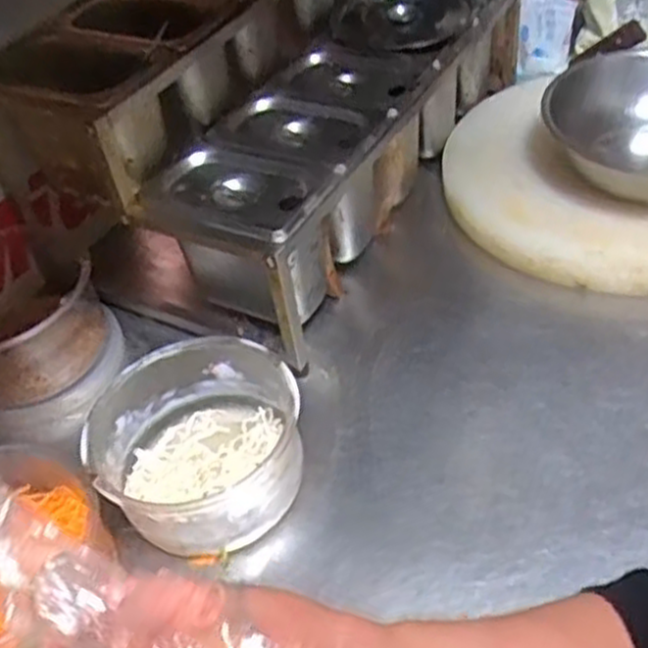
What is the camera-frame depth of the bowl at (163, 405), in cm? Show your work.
Edge pixels: (79, 448), (303, 448)
True size across the view ≈ 19.4 cm
Size in pixels = 303 − 79 = 224 px
Focal length ≈ 790 px
Distance from the camera = focal length × true size ÷ size in pixels = 790 × 19.4 ÷ 224 = 68.4 cm
